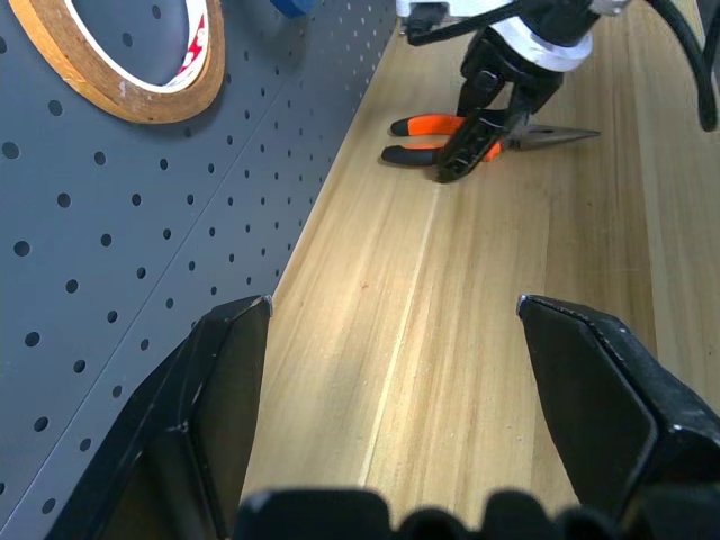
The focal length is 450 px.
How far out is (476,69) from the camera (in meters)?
0.277

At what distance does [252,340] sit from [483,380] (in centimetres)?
18.6

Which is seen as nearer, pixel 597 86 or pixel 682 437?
pixel 682 437

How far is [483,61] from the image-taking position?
0.270m

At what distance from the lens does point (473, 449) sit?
0.227 metres

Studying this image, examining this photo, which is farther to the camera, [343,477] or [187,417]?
[343,477]

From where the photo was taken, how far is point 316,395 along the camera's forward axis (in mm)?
263

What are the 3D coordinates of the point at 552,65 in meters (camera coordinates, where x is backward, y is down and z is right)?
(-0.253, -0.119, 0.111)

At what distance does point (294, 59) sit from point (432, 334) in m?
0.209

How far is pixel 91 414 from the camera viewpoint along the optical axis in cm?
18.8

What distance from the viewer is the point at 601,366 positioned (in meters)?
0.072

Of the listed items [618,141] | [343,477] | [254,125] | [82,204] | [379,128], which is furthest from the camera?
[379,128]

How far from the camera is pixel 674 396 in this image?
6.3cm

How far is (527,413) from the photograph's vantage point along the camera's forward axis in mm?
231

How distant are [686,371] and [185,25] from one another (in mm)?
305

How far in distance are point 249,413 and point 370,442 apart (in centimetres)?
17.1

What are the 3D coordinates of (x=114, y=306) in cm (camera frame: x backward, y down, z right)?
(-19.4, 1.5, -10.8)

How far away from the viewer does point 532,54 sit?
250 mm

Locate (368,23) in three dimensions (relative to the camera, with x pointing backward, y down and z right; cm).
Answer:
(-42.2, -23.9, 0.8)

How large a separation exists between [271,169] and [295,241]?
5.8 cm

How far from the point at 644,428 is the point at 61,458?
20.5cm

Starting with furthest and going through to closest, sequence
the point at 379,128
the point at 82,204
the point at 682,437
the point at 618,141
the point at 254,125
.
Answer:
the point at 379,128 > the point at 618,141 > the point at 254,125 > the point at 82,204 > the point at 682,437
